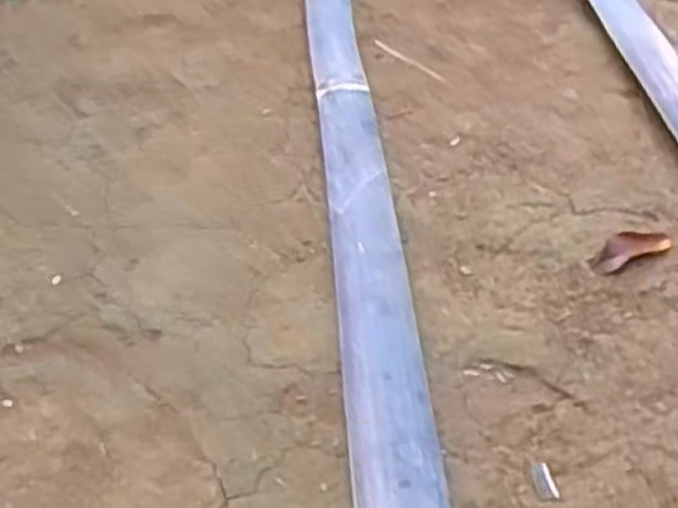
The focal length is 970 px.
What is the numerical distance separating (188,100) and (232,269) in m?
0.26

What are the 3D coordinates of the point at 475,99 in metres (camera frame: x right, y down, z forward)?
(0.125, -0.141, 0.889)

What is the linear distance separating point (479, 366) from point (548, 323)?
0.07 m

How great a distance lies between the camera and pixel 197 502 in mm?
532

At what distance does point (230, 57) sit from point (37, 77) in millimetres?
185

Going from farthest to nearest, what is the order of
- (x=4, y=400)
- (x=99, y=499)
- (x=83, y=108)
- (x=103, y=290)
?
1. (x=83, y=108)
2. (x=103, y=290)
3. (x=4, y=400)
4. (x=99, y=499)

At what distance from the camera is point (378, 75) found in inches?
36.30

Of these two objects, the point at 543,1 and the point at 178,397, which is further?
the point at 543,1

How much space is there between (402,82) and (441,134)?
9.3cm

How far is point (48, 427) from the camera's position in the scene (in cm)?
58.0

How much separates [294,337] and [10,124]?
390mm

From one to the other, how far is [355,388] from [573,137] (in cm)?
36.2

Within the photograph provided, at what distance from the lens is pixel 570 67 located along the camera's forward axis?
0.93 m

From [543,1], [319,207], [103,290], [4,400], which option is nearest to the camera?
[4,400]

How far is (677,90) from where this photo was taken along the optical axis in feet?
2.73

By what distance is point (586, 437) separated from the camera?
56.4cm

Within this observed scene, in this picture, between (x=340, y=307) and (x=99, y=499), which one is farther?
(x=340, y=307)

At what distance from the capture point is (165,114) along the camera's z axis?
34.38 inches

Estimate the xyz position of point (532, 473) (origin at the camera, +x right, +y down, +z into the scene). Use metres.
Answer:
(0.109, 0.123, 0.546)

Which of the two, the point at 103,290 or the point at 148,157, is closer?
the point at 103,290

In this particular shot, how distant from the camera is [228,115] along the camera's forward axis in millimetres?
864

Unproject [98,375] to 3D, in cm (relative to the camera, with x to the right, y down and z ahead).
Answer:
(-15.1, 7.7, 61.3)

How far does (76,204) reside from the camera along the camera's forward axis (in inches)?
29.62
